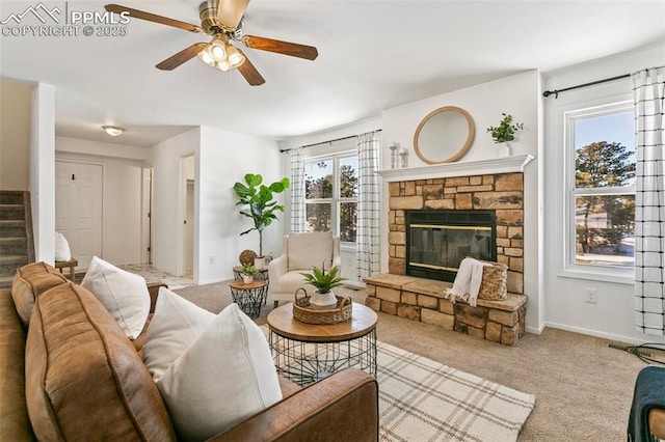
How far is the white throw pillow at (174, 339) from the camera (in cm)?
97.2
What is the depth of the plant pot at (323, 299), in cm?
206.2
